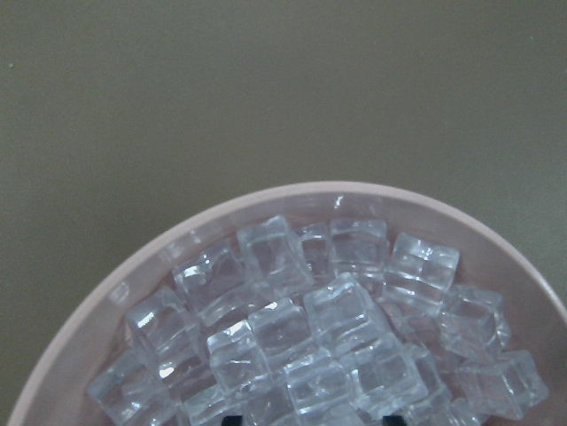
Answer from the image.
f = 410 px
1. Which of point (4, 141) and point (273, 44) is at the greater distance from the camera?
Point (273, 44).
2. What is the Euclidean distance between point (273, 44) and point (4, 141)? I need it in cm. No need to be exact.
About 14 centimetres.
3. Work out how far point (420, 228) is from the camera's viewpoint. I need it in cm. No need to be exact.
About 15 centimetres.
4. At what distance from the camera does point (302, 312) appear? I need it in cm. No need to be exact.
About 16 centimetres.
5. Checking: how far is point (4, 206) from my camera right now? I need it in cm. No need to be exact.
About 20 centimetres.
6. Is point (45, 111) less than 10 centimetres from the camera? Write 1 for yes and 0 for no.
0
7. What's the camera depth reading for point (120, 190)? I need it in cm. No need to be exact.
About 21 centimetres.
